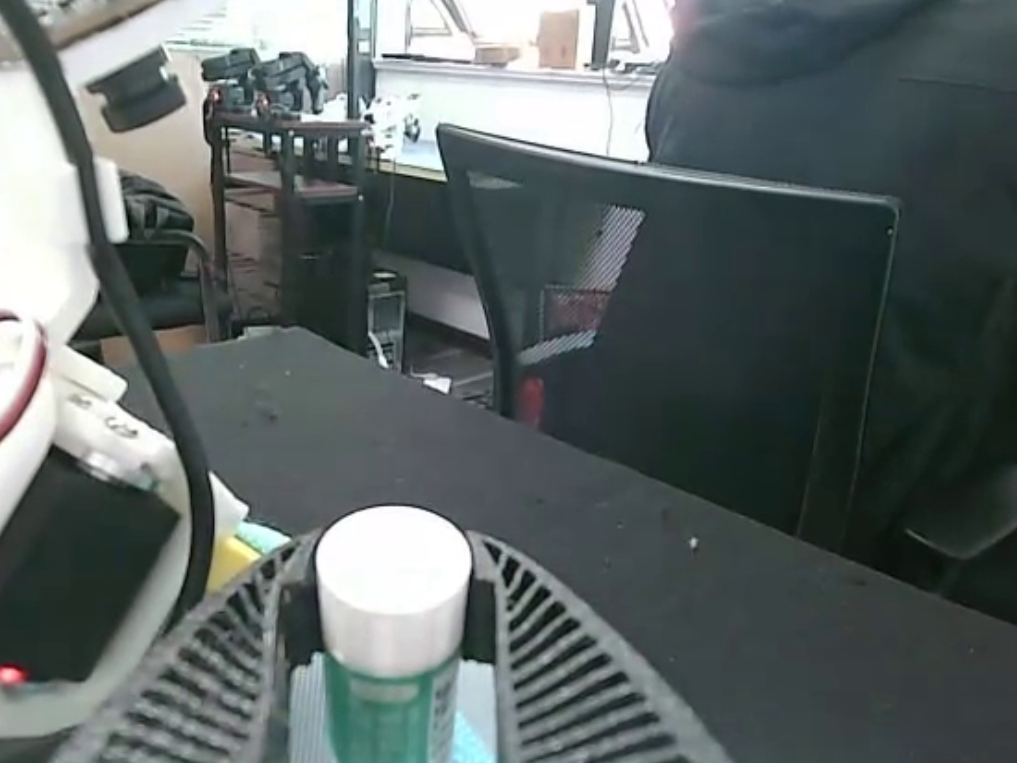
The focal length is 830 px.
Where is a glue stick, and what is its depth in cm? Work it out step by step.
Location: (391, 564)
Edges: (326, 688), (455, 688)
Size in pixels = 455 - 326 = 129 px
True size ≈ 2.0 cm
Depth = focal length · true size / size in pixels = 830 · 2.0 / 129 = 12.9 cm
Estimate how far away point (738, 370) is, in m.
0.681
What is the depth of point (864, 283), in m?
0.581
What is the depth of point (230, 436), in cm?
53.9
